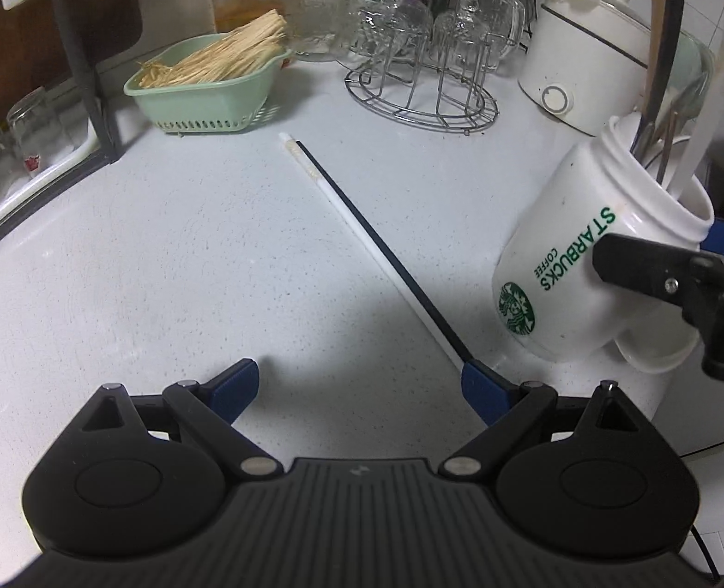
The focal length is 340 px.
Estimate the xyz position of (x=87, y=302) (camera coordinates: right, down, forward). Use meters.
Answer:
(-0.183, 0.007, 0.178)

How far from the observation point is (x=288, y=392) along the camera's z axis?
16.8 cm

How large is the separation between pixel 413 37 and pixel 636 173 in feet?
0.986

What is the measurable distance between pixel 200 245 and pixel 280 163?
0.093m

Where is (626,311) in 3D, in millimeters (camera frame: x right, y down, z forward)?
(118, 9, 122)

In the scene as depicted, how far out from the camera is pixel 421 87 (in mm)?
338

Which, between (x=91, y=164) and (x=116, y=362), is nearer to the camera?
(x=116, y=362)

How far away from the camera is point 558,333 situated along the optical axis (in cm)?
15.7

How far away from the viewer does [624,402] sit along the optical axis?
0.076 meters

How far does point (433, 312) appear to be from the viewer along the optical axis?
198mm

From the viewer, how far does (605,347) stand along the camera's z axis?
7.69 inches

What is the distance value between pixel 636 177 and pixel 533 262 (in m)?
0.070

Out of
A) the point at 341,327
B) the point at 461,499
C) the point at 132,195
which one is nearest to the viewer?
the point at 461,499

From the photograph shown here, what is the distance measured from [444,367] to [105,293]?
0.710ft

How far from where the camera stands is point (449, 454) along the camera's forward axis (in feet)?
0.519

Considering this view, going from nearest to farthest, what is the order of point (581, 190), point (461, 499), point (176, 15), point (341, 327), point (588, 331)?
point (461, 499) < point (581, 190) < point (588, 331) < point (341, 327) < point (176, 15)

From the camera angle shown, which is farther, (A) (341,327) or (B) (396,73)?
(B) (396,73)

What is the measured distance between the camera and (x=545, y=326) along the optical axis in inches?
6.38

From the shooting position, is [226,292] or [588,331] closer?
[588,331]

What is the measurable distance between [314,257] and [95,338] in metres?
0.152

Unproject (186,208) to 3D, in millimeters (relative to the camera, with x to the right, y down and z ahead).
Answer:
(-127, -61, 223)

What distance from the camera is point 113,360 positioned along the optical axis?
0.533ft

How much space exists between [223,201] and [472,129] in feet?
0.786
